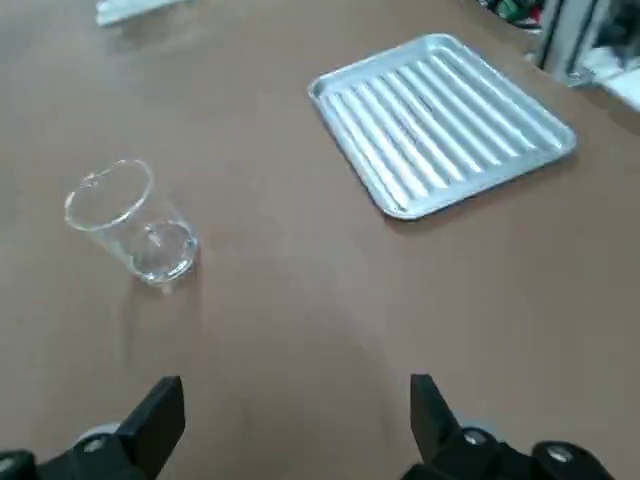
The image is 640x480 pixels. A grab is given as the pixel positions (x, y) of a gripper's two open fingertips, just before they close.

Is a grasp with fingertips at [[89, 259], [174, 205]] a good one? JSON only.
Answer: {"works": true}

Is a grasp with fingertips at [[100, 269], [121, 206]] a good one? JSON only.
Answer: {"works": true}

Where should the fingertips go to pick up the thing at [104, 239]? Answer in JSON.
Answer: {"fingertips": [[96, 255], [171, 192]]}

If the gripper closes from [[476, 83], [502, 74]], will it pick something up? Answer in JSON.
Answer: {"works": true}

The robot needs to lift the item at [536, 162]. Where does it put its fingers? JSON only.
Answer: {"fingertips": [[317, 141], [360, 127]]}

